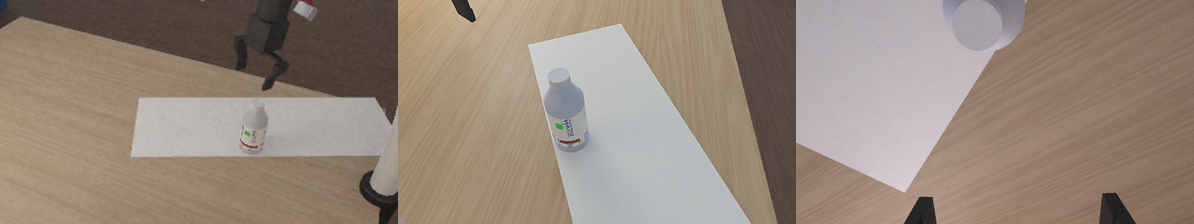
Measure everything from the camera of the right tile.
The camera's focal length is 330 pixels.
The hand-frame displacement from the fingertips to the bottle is 1.9 cm left, 7.2 cm up and 9.4 cm forward.
